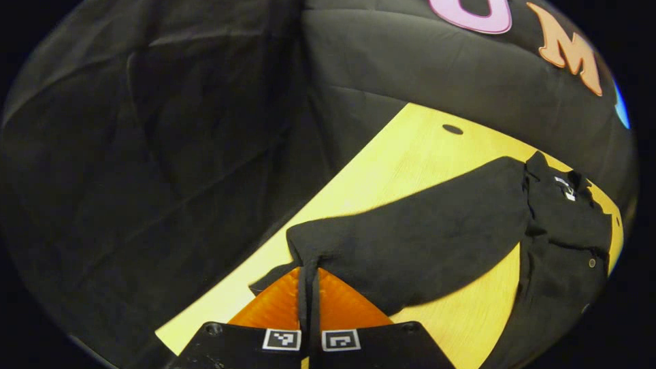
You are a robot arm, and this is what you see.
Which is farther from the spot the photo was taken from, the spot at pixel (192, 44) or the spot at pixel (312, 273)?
The spot at pixel (192, 44)
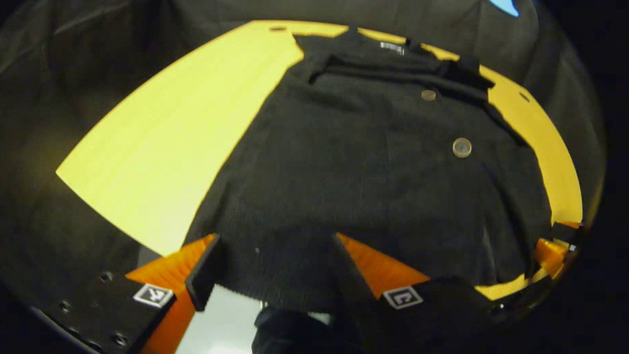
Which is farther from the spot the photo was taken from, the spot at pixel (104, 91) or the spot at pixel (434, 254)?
The spot at pixel (104, 91)
